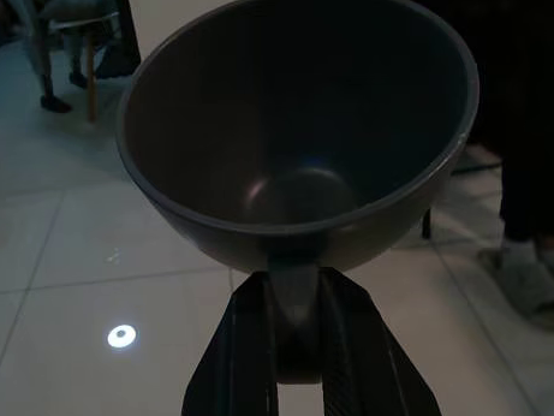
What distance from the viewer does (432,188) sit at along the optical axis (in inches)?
3.73

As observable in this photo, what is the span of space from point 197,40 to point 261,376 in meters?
0.097

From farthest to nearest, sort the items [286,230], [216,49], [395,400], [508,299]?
[508,299]
[216,49]
[286,230]
[395,400]

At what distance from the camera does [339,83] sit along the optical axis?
0.151 metres

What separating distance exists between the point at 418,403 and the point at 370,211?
0.033 meters

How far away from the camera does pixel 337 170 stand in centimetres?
16.6

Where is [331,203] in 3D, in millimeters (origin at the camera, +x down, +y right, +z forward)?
(-1, 17, 162)

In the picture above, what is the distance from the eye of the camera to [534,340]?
3.335 feet

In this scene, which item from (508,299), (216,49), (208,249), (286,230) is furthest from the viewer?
(508,299)

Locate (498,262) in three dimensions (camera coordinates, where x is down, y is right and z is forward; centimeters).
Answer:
(12.8, 51.3, 117.7)

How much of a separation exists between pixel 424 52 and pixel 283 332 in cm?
7.5

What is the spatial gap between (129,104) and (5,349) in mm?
1142

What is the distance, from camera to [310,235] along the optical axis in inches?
3.58

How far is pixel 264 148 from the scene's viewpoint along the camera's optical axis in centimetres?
16.6

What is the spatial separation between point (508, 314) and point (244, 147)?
3.515 ft

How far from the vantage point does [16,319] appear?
1116mm

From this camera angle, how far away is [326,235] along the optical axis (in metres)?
0.091

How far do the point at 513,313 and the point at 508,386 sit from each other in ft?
0.612

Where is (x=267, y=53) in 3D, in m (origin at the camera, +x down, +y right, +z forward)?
(-0.046, -0.003, 0.148)

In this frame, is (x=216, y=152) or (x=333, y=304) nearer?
(x=333, y=304)

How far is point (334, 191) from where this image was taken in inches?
6.47

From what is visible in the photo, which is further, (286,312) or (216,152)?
(216,152)
